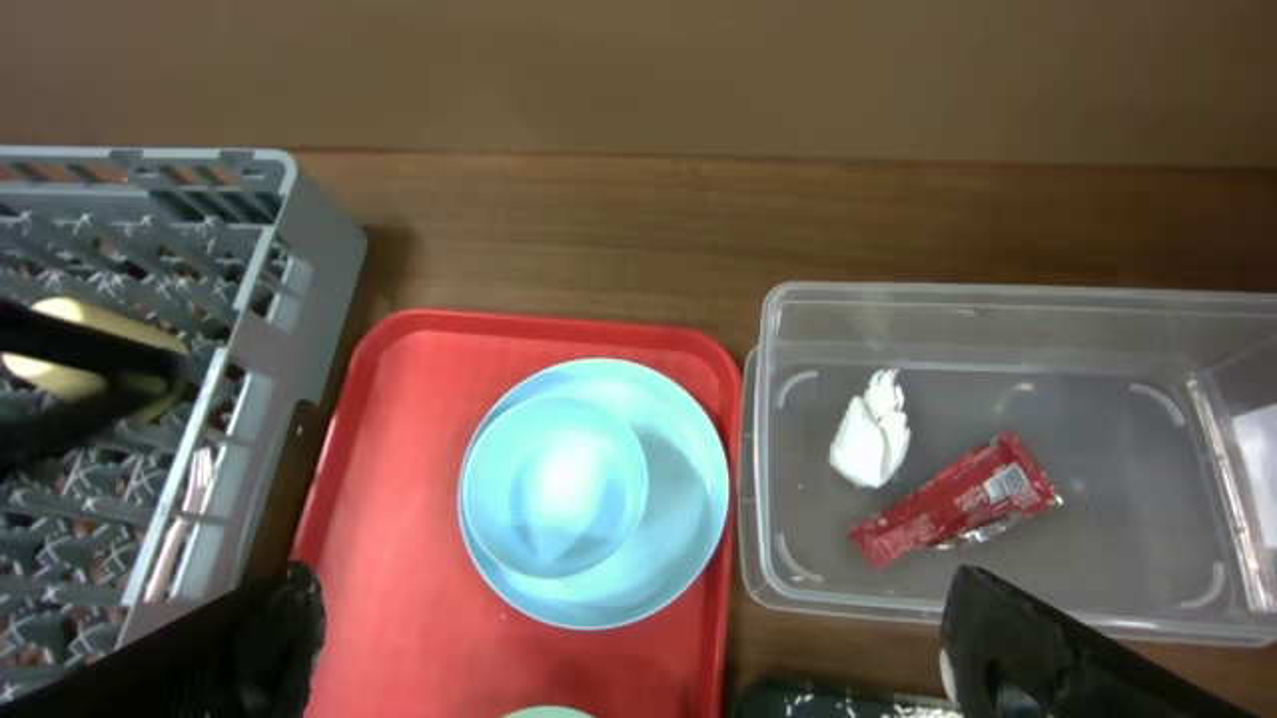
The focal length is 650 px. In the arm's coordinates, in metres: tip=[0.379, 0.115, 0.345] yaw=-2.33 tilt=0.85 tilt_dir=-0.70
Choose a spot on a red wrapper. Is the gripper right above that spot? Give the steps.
Red wrapper: pixel (990, 487)
Spot straight below the gripper: (670, 636)
Offset right in the image ≈ 0.208 m
Offset up in the image ≈ 0.089 m
Image right, in the arm's axes = (cos(yaw), sin(yaw)) = (cos(-2.33), sin(-2.33)) = (-0.688, -0.725)
Image up, in the arm's axes = (-sin(yaw), cos(yaw)) = (0.725, -0.688)
Move = offset right · image right + offset up · image up = 0.208 · (-0.688, -0.725) + 0.089 · (0.725, -0.688) = (-0.079, -0.212) m
Target = tip + move = (0.379, 0.115) + (-0.079, -0.212) = (0.300, -0.097) m
Distance to move = √((-0.079)² + (-0.212)²) = 0.226 m
Lined up (within 0.02 m)? 0.226 ≥ 0.02, so no
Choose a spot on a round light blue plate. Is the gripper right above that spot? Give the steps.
Round light blue plate: pixel (619, 591)
Spot straight below the gripper: (670, 636)
Offset right in the image ≈ -0.033 m
Offset up in the image ≈ 0.028 m
Image right, in the arm's axes = (cos(yaw), sin(yaw)) = (cos(-2.33), sin(-2.33)) = (-0.688, -0.725)
Image up, in the arm's axes = (-sin(yaw), cos(yaw)) = (0.725, -0.688)
Move = offset right · image right + offset up · image up = -0.033 · (-0.688, -0.725) + 0.028 · (0.725, -0.688) = (0.043, 0.005) m
Target = tip + move = (0.379, 0.115) + (0.043, 0.005) = (0.422, 0.120) m
Distance to move = √(0.043² + 0.005²) = 0.043 m
Lined up (within 0.02 m)? 0.043 ≥ 0.02, so no
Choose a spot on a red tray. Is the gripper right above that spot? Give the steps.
Red tray: pixel (435, 651)
Spot straight below the gripper: (670, 636)
Offset right in the image ≈ -0.155 m
Offset up in the image ≈ -0.011 m
Image right, in the arm's axes = (cos(yaw), sin(yaw)) = (cos(-2.33), sin(-2.33)) = (-0.688, -0.725)
Image up, in the arm's axes = (-sin(yaw), cos(yaw)) = (0.725, -0.688)
Move = offset right · image right + offset up · image up = -0.155 · (-0.688, -0.725) + (-0.011) · (0.725, -0.688) = (0.099, 0.120) m
Target = tip + move = (0.379, 0.115) + (0.099, 0.120) = (0.478, 0.235) m
Distance to move = √(0.099² + 0.120²) = 0.156 m
Lined up (within 0.02 m)? 0.156 ≥ 0.02, so no
